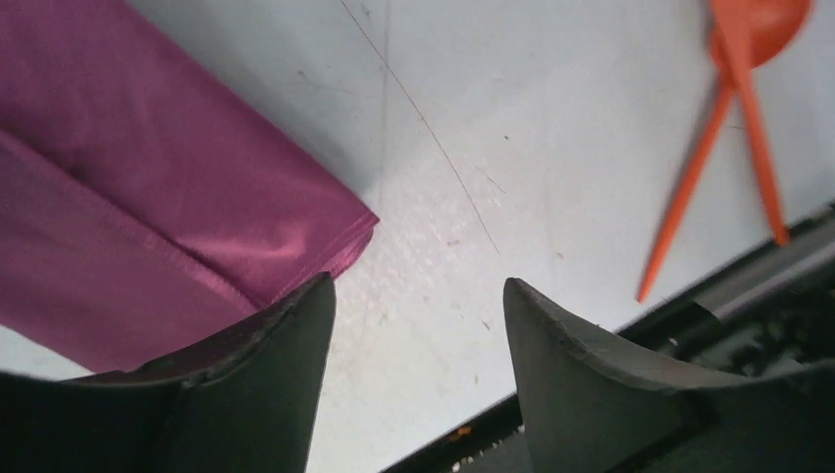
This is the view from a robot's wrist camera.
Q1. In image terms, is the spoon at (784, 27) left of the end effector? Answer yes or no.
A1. No.

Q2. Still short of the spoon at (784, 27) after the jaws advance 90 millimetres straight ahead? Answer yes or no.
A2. Yes.

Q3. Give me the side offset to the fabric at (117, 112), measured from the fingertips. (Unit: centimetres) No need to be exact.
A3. Close to 13 centimetres left.

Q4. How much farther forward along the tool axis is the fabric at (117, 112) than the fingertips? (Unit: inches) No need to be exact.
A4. Roughly 3 inches.

